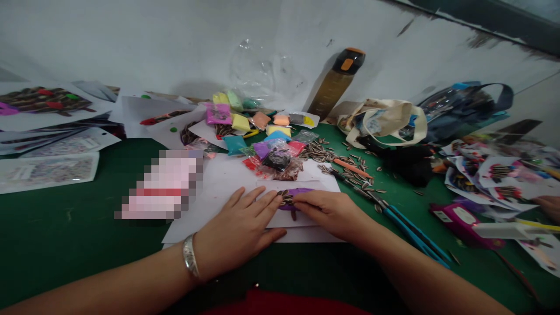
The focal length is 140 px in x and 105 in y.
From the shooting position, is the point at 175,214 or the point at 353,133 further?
the point at 353,133

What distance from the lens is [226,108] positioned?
1.100 ft

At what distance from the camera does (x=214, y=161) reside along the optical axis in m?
0.291

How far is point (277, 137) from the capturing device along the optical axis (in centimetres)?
33.7

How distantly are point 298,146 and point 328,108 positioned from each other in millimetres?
244

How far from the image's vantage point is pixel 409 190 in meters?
0.342

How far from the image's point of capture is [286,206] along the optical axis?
248 millimetres

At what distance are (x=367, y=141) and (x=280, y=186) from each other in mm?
332

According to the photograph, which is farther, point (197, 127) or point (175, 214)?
point (197, 127)

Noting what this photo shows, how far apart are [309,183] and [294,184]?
33mm

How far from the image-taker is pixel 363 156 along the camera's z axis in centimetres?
39.8

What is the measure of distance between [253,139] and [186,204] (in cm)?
23.6

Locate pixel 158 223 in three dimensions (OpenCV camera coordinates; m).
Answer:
(-0.177, 0.128, 0.199)

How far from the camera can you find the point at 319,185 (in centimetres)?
29.2

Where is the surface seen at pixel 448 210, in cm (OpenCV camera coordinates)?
(35.8, 14.7, 28.5)

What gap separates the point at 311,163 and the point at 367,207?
167mm

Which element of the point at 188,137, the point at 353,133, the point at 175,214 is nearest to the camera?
the point at 175,214

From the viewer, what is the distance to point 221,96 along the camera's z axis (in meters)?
0.369

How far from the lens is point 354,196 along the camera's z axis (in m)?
0.302

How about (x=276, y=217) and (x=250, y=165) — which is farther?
(x=250, y=165)

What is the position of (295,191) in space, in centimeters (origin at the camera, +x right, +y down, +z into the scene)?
(3.4, 9.1, 27.5)

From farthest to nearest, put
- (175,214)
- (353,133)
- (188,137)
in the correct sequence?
1. (353,133)
2. (188,137)
3. (175,214)

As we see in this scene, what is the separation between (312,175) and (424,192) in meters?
0.297
